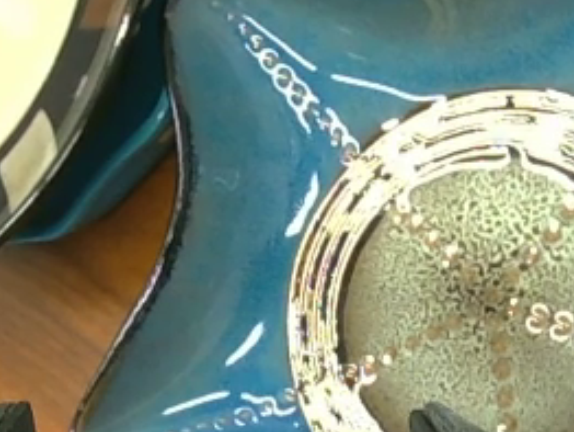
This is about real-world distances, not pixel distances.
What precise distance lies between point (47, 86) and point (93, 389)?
8.6 cm

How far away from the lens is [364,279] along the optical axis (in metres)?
0.221

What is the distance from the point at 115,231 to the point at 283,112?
0.279 feet

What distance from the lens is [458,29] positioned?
207 mm

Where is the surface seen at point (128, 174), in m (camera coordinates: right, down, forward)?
(-0.048, -0.012, 0.261)

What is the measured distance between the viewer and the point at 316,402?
0.731 ft

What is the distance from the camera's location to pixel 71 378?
11.36 inches

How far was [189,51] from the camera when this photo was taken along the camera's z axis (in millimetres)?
225

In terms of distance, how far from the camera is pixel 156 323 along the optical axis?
22.2 cm

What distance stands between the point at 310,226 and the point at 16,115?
3.75 inches

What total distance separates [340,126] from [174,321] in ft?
0.218

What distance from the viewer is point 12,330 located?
0.310m

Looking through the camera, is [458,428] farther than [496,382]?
No

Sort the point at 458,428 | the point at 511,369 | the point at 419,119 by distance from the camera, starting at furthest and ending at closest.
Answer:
the point at 419,119
the point at 511,369
the point at 458,428

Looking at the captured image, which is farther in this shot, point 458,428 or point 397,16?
point 397,16

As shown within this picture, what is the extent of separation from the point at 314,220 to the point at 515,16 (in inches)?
2.73

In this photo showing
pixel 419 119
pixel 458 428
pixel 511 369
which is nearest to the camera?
pixel 458 428

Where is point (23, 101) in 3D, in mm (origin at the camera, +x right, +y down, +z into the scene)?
(-78, -33, 255)

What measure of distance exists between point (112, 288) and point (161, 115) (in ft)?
0.218

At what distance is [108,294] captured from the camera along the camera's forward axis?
0.284 m

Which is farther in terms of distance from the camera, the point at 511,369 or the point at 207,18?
the point at 207,18

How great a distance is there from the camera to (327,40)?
0.224 m

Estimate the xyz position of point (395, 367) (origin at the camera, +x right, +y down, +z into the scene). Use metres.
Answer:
(0.026, 0.038, 0.212)
